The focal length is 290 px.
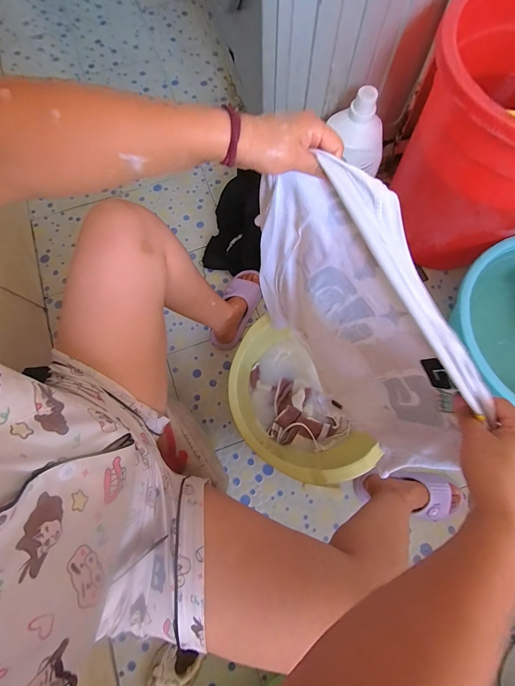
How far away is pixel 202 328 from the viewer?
0.867m

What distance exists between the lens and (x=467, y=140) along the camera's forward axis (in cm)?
52.1

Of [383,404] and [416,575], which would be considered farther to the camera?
[383,404]

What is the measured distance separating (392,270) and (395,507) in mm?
503

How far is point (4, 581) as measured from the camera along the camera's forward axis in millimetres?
184

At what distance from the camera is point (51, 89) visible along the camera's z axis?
229mm

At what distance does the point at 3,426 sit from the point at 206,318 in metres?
0.482

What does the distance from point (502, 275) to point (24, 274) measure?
1349mm

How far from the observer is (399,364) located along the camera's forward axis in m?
0.375

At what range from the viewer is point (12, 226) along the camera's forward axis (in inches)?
33.28

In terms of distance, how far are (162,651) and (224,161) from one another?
0.969 metres

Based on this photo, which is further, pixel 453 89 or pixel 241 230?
pixel 241 230

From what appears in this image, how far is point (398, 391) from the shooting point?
400 millimetres

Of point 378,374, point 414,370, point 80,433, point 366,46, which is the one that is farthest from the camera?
point 366,46

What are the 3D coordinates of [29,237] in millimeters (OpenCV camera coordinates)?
(-726, -336, 921)

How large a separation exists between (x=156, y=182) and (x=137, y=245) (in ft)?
2.297

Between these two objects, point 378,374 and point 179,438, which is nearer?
point 378,374

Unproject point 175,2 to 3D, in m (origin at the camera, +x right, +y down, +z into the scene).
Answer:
(-0.355, -1.471, 1.247)

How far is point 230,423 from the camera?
794 mm

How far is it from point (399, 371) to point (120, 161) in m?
0.390

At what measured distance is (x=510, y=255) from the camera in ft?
2.396

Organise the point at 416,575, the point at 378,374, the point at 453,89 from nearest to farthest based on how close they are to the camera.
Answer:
the point at 416,575 < the point at 378,374 < the point at 453,89

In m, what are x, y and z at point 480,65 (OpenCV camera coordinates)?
(0.487, -0.606, 0.630)
